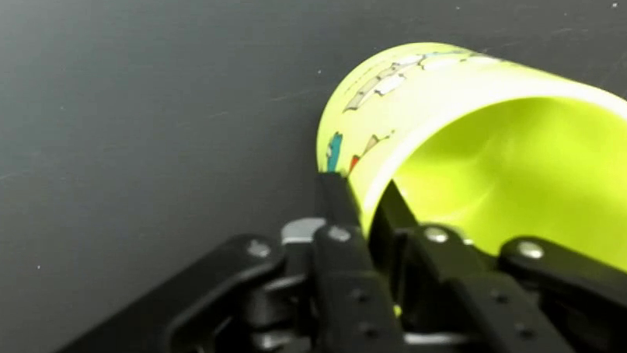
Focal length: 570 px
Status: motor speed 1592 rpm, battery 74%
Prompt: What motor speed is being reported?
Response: 1592 rpm

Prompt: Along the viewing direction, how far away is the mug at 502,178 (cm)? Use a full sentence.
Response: The depth of the mug at 502,178 is 23.0 cm.

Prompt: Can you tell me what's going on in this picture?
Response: A black robotic gripper is at the rim of a yellow-green cup lying on its side on a dark surface.

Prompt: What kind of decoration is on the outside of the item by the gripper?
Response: Small colorful cartoon-like drawings

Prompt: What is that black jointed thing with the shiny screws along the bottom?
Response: It's a robotic gripper.

